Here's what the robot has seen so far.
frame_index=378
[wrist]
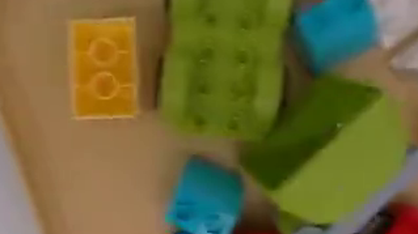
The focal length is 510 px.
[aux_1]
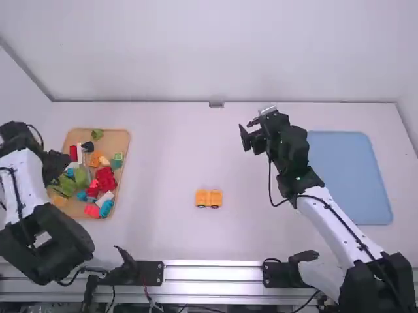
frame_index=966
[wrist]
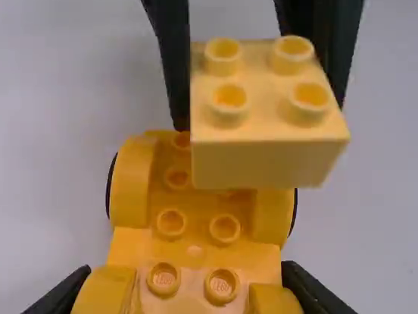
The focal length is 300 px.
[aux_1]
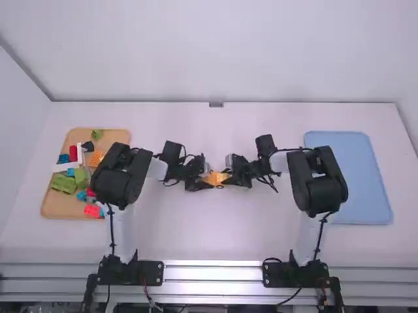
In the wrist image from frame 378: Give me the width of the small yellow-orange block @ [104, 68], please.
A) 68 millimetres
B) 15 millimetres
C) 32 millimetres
C
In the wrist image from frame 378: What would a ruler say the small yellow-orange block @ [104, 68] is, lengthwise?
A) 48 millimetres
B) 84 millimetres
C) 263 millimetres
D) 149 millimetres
A
